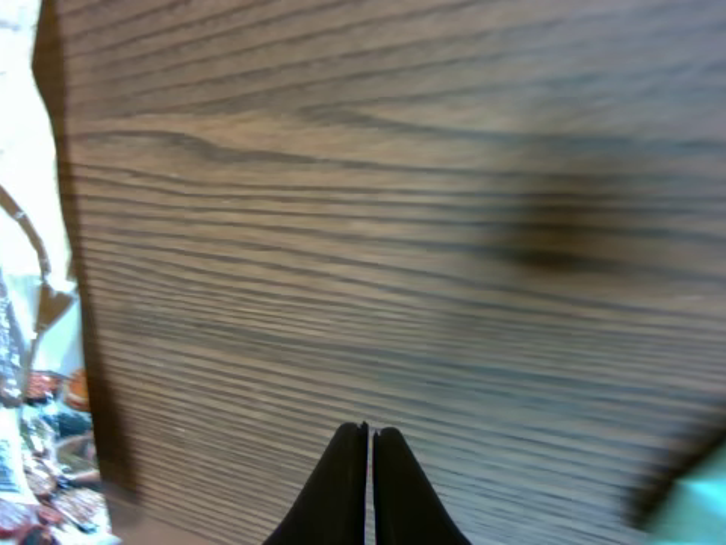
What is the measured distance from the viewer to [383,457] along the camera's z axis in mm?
77

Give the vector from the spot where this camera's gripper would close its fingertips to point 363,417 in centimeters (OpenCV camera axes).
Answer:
(-0.2, 1.3, 6.6)

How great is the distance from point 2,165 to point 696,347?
23.3cm

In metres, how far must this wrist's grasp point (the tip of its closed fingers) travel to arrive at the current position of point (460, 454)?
0.07

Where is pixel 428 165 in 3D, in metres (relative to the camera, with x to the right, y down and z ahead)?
(0.019, -0.030, 0.140)

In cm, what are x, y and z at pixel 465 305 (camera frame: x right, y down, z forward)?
(3.0, 0.9, 14.2)

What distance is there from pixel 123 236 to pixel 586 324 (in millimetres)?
164

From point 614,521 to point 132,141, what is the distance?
199 millimetres

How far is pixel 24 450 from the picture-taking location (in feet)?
0.61

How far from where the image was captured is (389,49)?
0.456 feet

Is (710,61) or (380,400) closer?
(710,61)

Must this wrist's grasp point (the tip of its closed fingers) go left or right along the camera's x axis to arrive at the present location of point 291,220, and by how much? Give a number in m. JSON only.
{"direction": "left", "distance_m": 0.025}

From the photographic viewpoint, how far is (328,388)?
0.538 ft

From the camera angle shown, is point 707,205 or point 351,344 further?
point 351,344

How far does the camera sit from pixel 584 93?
12.2cm

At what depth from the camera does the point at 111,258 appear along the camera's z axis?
0.19m

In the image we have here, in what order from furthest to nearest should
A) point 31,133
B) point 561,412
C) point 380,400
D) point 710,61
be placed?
point 31,133, point 380,400, point 561,412, point 710,61

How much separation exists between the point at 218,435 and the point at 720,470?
6.28 inches

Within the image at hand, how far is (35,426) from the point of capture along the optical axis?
0.18m

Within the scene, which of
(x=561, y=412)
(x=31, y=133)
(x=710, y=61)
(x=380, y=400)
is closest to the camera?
(x=710, y=61)

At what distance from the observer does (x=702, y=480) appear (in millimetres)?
125

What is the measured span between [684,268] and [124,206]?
183 mm

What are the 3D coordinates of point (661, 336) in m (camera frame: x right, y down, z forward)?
(0.077, 0.017, 0.124)

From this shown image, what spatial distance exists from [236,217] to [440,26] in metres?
0.09

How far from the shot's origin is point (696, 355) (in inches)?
4.78

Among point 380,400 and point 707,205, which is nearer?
point 707,205

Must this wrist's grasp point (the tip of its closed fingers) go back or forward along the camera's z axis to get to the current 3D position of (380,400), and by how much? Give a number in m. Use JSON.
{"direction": "forward", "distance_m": 0.063}
